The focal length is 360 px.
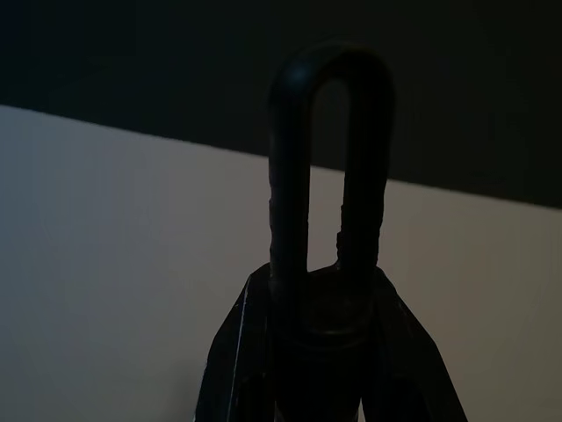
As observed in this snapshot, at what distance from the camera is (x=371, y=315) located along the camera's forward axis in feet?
0.24

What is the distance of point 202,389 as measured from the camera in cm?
6.2

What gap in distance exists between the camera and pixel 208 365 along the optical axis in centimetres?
6.5

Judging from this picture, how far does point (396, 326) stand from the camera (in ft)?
0.23

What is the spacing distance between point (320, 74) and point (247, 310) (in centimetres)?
4.7

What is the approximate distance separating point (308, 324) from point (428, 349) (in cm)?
2.3

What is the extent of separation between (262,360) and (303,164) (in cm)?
3.5

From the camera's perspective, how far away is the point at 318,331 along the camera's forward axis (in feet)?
0.22

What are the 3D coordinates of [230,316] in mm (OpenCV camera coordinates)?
(-10, 22, 73)

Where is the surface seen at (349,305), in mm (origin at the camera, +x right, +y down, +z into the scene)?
(14, 19, 71)

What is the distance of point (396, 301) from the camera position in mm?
75

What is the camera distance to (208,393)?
6.1cm

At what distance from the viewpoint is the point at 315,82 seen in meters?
0.06

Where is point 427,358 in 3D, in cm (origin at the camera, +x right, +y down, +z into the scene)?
(2.7, 2.7, 6.5)

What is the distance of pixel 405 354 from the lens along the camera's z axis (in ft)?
0.21

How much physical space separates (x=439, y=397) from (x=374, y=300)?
0.02 meters
